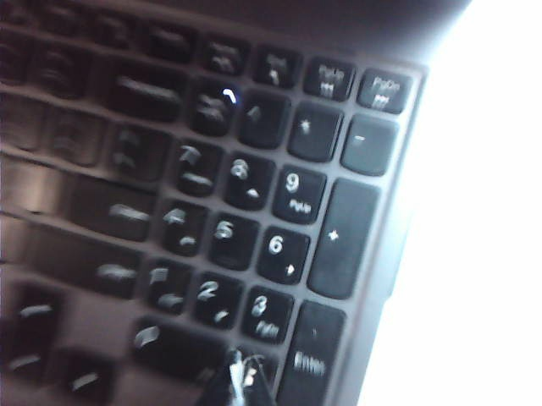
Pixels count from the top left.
Operator: How far does the camera sit from the point at x=15, y=249?
Robot: 0.123 metres
Operator: Give me the depth of the keypad at pixel x=253, y=220.
Robot: 0.115 metres
Operator: the camera and the point at x=183, y=16 more than 0.062 metres apart? Reply YES or NO.
Robot: YES
Operator: Kindly provide the distance between the point at x=190, y=380 and the keypad at pixel x=253, y=220.
Robot: 0.053 metres
